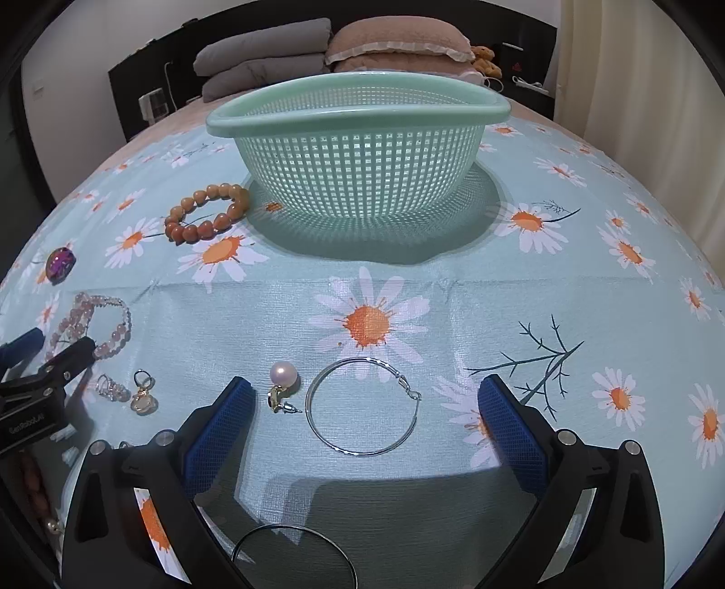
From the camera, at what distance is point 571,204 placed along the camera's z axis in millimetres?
183

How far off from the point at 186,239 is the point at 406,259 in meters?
0.146

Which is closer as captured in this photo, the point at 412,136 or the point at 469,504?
the point at 469,504

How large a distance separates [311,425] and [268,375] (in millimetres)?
28

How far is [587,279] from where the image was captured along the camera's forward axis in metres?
0.131

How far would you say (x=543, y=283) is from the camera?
13.1 cm

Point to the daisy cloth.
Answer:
(567, 281)

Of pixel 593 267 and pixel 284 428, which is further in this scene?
pixel 593 267

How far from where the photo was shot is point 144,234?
17.3cm

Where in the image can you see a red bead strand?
(34, 485)

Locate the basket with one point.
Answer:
[358,172]

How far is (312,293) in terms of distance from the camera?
0.132m

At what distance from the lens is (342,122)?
90mm

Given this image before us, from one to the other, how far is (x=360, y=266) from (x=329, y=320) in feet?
0.113

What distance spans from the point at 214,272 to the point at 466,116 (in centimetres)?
15.0

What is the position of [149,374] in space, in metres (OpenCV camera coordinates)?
(-0.103, 0.036, 0.103)

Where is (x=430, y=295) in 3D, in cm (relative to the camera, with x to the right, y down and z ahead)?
(3.3, -0.3, 13.0)

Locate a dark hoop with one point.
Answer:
[295, 548]

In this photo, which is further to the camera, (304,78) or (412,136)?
(304,78)

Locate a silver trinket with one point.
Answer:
(111, 388)

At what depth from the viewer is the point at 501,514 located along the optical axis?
0.067 m

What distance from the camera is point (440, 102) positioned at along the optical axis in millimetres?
198

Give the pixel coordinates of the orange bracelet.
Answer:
(206,213)
